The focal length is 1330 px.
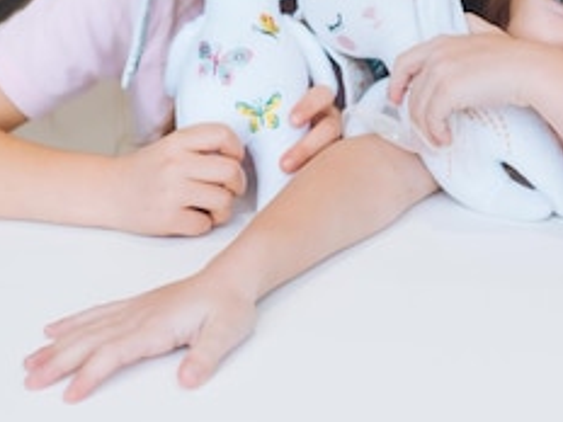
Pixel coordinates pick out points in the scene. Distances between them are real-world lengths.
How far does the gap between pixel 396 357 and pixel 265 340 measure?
0.07 m

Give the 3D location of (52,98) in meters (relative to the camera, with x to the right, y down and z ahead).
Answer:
(-0.17, -0.09, 1.02)

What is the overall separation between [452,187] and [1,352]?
0.30 m

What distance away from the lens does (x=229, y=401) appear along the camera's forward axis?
0.64 meters

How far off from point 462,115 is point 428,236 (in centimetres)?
9

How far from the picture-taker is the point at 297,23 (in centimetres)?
92

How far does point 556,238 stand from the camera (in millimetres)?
798

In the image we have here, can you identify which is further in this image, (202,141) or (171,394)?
(202,141)

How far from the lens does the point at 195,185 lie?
834 millimetres

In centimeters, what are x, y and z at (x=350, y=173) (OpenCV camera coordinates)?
(4, -2, 83)

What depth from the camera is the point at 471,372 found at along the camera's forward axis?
0.65 metres

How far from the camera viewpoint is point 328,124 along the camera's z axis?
90 centimetres

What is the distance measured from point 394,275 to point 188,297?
126mm

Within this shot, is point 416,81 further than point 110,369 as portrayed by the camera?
Yes

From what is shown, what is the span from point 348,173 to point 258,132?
0.09 meters

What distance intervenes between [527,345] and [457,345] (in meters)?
0.04

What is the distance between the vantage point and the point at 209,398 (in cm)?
65

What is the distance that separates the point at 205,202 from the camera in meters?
0.84

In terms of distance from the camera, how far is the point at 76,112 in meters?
2.90

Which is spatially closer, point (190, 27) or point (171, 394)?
point (171, 394)

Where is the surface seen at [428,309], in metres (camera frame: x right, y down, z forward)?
(0.08, 0.05, 0.72)
